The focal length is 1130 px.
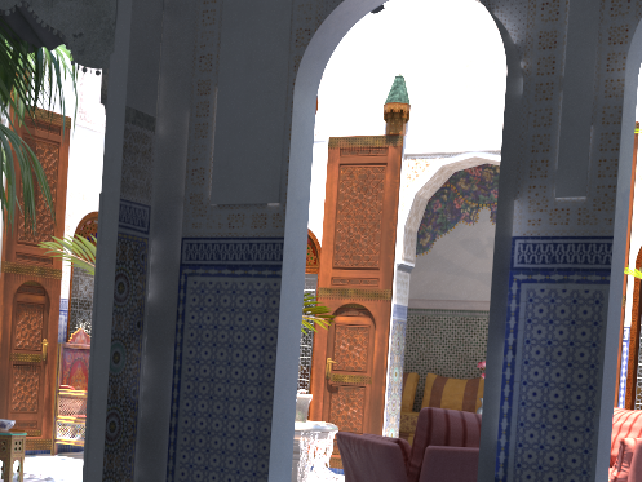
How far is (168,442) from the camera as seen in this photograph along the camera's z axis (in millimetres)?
3705

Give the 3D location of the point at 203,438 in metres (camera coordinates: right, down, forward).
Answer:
(-0.38, 0.65, 3.65)

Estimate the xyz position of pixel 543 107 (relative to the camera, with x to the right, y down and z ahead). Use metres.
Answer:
(0.61, -0.36, 3.29)

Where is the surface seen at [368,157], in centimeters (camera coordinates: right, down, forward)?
(34, -60, 859)

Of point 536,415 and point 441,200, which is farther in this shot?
point 441,200

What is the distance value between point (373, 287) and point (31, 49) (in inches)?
154

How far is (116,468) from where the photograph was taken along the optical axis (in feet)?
12.0

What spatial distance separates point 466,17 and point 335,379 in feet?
9.04

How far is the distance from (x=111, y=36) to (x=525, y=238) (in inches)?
56.7

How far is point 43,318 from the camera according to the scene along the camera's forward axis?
8.21 meters

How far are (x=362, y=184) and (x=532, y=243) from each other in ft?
17.6

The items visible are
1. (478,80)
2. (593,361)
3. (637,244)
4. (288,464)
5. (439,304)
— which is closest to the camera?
(593,361)

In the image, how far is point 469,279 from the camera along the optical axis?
1063cm

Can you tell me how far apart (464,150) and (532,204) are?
5115 mm

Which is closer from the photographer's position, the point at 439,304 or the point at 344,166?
the point at 344,166

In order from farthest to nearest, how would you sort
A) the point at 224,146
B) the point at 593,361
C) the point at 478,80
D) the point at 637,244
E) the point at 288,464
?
the point at 478,80 → the point at 637,244 → the point at 224,146 → the point at 288,464 → the point at 593,361

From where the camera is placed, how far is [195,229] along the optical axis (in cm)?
376

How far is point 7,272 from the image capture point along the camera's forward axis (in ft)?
25.9

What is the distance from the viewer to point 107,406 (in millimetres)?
3627

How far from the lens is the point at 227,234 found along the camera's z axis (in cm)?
370

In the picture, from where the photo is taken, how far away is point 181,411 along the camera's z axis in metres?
3.70

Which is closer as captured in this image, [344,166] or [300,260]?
[300,260]

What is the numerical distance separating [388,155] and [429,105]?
1.50 feet
